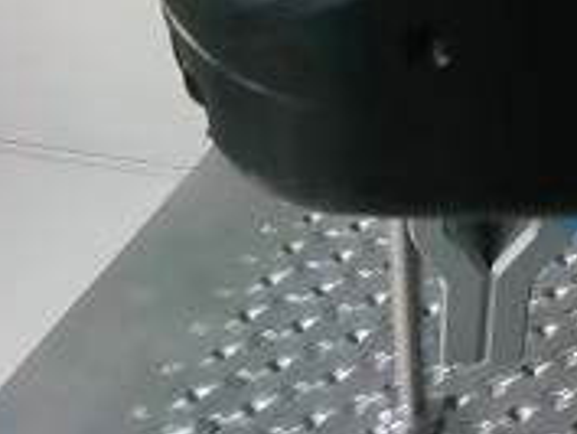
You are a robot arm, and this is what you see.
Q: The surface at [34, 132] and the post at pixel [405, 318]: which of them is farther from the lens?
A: the surface at [34, 132]
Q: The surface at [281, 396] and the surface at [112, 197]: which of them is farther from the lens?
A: the surface at [112, 197]
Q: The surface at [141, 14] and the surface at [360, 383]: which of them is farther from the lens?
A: the surface at [141, 14]
